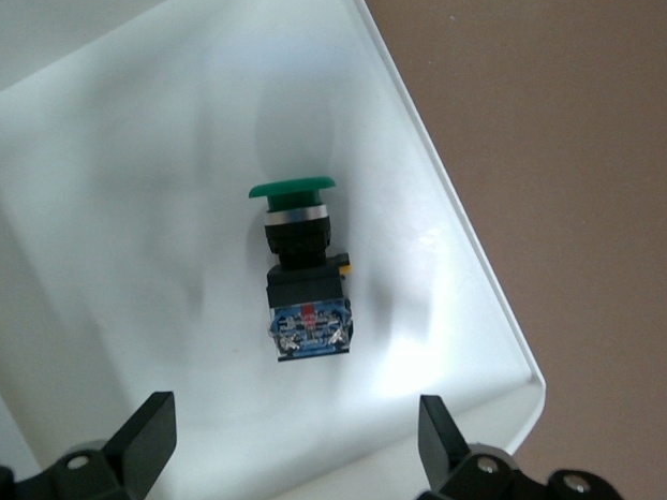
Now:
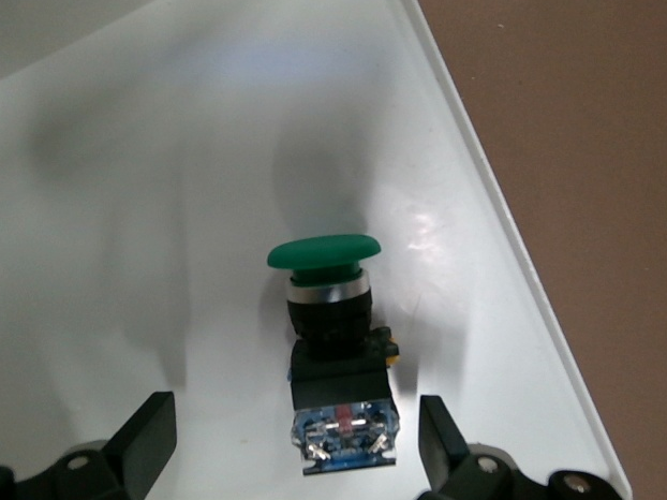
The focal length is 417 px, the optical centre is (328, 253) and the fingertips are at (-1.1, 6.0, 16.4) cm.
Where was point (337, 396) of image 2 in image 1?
[302, 296]
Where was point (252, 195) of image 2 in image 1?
[238, 151]
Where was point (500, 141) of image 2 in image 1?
[452, 111]
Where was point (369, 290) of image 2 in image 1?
[328, 216]
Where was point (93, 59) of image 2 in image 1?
[119, 47]
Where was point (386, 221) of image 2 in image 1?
[343, 170]
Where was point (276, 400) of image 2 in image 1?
[260, 316]
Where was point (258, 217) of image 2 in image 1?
[244, 167]
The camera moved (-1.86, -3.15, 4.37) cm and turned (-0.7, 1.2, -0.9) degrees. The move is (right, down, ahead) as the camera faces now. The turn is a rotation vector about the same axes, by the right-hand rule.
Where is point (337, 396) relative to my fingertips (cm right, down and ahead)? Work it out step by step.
Match in image 1: (302, 296)
Lens distortion: small
Corrected for the turn = (302, 296) rotated by (0.7, -1.2, 0.9) degrees = (293, 290)
Disparity in y = 290 - 396 = -106 px
Pixels from centre = 290 - 253 = 37 px
Depth = (focal length * move down - pixels from centre * move ahead) / disparity = (417 * (-3.15) - 37 * 4.37) / (-106) = (-1313.55 - 161.69) / (-106) = -1475.24 / (-106) = 13.9 cm
Right of the camera = (x - centre x) * depth / focal length = (337 - 328) * 13.9 / 417 = 0.3 cm
Down from the camera = (y - centre y) * depth / focal length = (396 - 253) * 13.9 / 417 = 4.8 cm
Offset = (right, down, depth) - fingertips = (0.3, 4.8, 13.9) - (-1.1, 6.0, 16.4) = (1.4, -1.2, -2.5) cm
Is that point where the fingertips would close? maybe
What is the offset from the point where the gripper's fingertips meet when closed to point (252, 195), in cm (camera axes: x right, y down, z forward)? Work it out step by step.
Match in image 1: (238, 151)
Lens distortion: small
Corrected for the turn = (238, 151) rotated by (0.7, -1.2, 0.9) degrees = (230, 144)
Disparity in y = 144 - 195 = -51 px
Pixels from centre = 144 - 253 = -109 px
Depth = (focal length * move down - pixels from centre * move ahead) / disparity = (417 * (-3.15) - (-109) * 4.37) / (-51) = (-1313.55 - (-476.33)) / (-51) = -837.22 / (-51) = 16.4 cm
Right of the camera = (x - centre x) * depth / focal length = (252 - 328) * 16.4 / 417 = -3.0 cm
Down from the camera = (y - centre y) * depth / focal length = (195 - 253) * 16.4 / 417 = -2.3 cm
Offset = (right, down, depth) - fingertips = (-3.0, -2.3, 16.4) - (-1.1, 6.0, 16.4) = (-1.9, -8.3, 0.0) cm
Is that point where the fingertips would close? no
